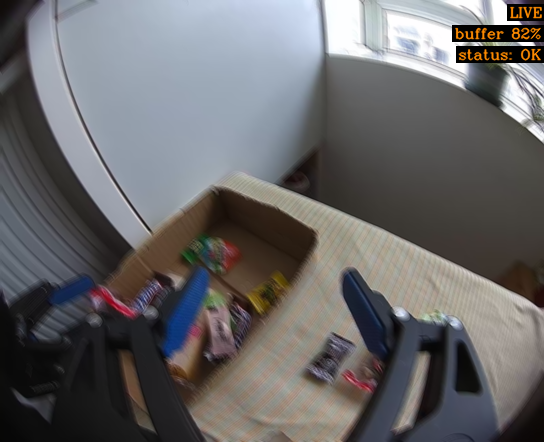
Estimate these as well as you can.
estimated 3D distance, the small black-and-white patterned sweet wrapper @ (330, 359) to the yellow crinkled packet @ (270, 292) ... 10 centimeters
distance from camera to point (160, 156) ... 27 centimeters
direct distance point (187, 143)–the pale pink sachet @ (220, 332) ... 27 centimeters
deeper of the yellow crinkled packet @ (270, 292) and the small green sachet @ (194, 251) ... the small green sachet
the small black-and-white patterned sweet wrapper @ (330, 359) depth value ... 17 centimeters
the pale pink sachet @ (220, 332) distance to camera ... 17 centimeters
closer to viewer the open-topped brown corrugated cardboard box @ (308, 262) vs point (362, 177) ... the open-topped brown corrugated cardboard box @ (308, 262)
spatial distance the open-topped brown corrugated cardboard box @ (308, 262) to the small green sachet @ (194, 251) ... 16 centimeters
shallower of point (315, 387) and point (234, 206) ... point (315, 387)
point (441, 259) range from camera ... 22 centimeters
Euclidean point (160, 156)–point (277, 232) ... 20 centimeters
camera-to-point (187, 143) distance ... 30 centimeters
